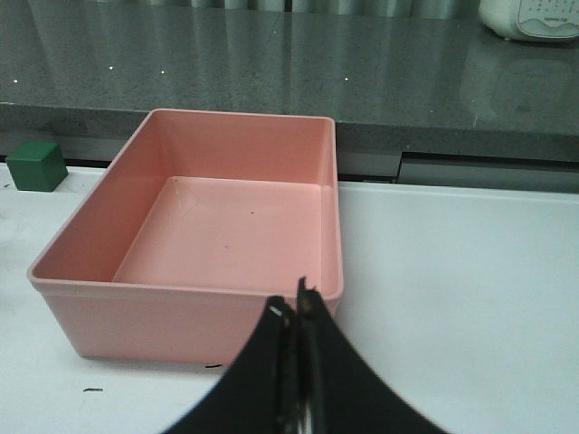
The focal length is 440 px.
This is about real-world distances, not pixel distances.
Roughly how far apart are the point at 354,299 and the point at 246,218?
17.7 cm

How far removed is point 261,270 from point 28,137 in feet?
1.33

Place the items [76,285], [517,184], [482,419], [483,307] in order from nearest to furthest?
1. [76,285]
2. [482,419]
3. [483,307]
4. [517,184]

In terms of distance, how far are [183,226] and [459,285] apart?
323 mm

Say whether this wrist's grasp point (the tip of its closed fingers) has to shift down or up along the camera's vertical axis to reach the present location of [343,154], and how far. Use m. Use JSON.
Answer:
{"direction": "up", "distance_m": 0.106}

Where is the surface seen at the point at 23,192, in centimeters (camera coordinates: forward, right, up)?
(59.9, -35.1, 1.9)

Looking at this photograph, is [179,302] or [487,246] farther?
[487,246]

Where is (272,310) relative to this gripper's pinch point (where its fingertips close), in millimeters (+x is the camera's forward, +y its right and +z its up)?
(-15, -6, 8)

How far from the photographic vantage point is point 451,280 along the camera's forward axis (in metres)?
0.49

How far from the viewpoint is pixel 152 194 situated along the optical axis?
574mm

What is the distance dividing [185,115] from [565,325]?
489 mm

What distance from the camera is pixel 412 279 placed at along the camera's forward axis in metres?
0.49

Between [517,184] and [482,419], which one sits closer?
[482,419]

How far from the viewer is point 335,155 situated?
500mm

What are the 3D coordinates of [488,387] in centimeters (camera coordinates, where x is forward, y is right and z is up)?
(38.4, 17.3, -15.5)

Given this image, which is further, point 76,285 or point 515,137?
point 515,137

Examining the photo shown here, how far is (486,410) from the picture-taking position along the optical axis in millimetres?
367

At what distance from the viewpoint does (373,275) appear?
1.606ft

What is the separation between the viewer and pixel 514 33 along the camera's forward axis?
35.55 inches

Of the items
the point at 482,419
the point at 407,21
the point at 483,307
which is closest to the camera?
the point at 482,419

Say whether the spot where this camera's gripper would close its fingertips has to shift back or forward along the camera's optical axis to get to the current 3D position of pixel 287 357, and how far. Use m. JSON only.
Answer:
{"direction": "back", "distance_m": 0.029}

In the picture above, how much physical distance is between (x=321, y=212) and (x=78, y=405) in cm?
33.8

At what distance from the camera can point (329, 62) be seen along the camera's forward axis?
79.1 cm

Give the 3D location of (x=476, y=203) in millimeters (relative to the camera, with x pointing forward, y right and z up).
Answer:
(605, 256, 4)

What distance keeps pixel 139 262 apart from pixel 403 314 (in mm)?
284

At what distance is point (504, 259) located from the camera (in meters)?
0.52

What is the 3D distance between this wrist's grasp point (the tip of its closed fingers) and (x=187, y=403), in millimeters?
292
